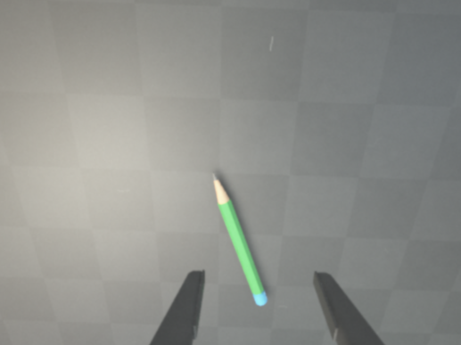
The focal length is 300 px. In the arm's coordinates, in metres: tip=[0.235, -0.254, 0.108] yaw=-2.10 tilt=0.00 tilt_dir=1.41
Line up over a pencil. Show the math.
Pencil: pixel (239, 242)
Going straight down, the gripper lands at: (251, 200)
Error right in the picture: about -0.007 m
Error up in the picture: about -0.024 m
Picture right, in the arm's axes = (cos(yaw), sin(yaw)) = (cos(-2.10), sin(-2.10)) = (-0.505, -0.863)
Picture up, in the arm's axes = (-sin(yaw), cos(yaw)) = (0.863, -0.505)
Move = error right * picture right + error up * picture up = -0.007 * (-0.505, -0.863) + (-0.024) * (0.863, -0.505) = (-0.017, 0.018) m
Goal = tip + move = (0.235, -0.254) + (-0.017, 0.018) = (0.218, -0.236) m
Length of the move = sqrt((-0.017)^2 + 0.018^2) = 0.025 m
Lined up already (within 0.02 m)? 0.025 >= 0.02, so no
